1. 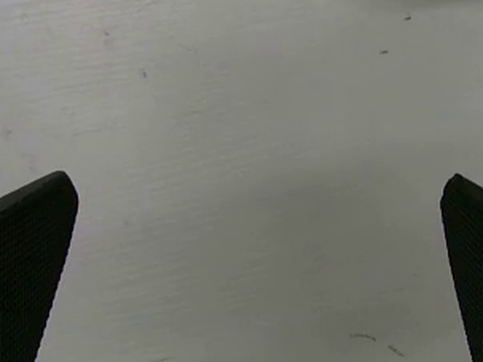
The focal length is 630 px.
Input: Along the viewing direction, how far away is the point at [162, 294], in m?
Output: 0.354 m
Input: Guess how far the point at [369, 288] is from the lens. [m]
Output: 0.358 m
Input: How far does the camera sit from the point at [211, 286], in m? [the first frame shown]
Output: 0.354 m
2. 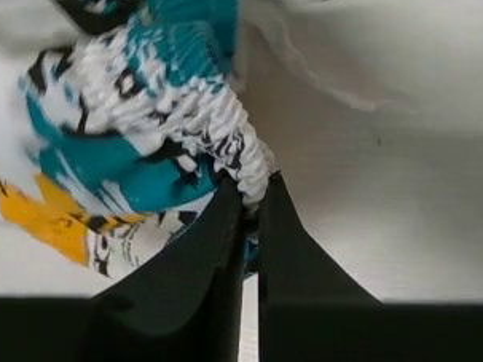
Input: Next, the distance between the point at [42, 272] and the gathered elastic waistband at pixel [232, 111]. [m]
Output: 0.254 m
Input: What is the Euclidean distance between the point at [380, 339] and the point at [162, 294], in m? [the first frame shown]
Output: 0.127 m
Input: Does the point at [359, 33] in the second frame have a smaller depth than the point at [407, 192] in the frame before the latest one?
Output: yep
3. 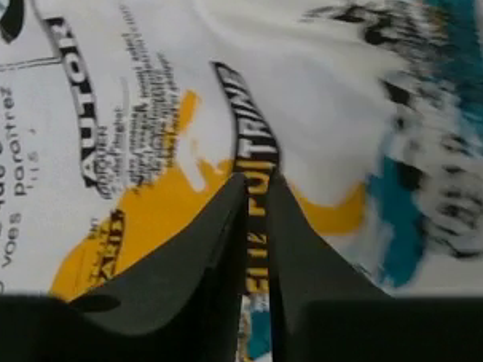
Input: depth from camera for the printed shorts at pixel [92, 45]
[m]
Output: 0.241 m
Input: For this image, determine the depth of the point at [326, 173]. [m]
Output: 0.206 m
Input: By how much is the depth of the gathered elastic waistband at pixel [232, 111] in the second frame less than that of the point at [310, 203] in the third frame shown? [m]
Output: 0.074 m
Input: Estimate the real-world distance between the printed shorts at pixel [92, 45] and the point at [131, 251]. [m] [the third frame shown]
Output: 0.081 m
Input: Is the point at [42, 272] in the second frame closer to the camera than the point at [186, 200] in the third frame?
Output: nope
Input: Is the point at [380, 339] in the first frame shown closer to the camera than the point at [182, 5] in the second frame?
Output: nope
